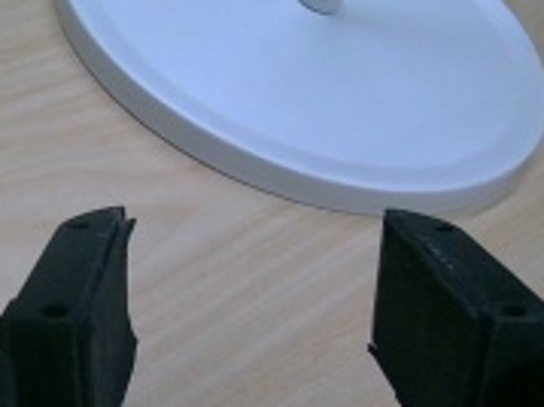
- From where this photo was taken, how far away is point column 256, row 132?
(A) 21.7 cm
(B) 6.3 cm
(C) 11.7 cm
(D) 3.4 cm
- A
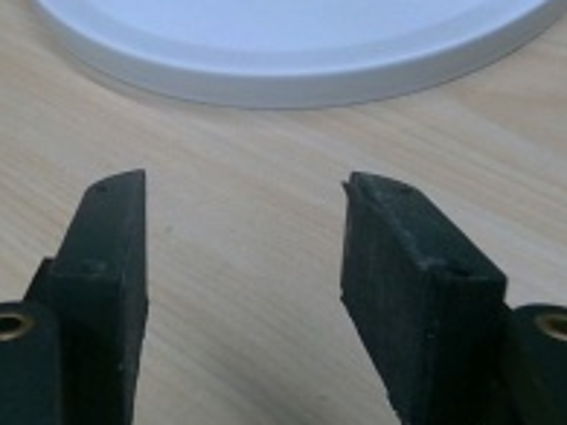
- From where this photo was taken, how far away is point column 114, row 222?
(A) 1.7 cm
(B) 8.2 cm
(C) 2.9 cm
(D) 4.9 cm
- B
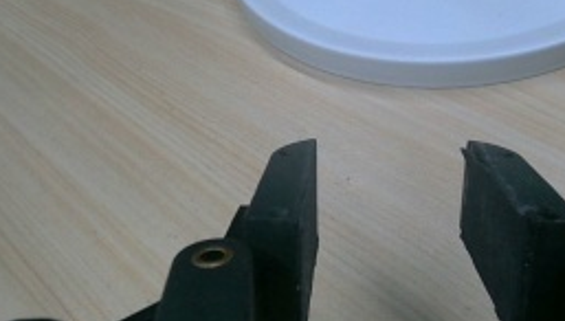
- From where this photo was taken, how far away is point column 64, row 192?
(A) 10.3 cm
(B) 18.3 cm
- B
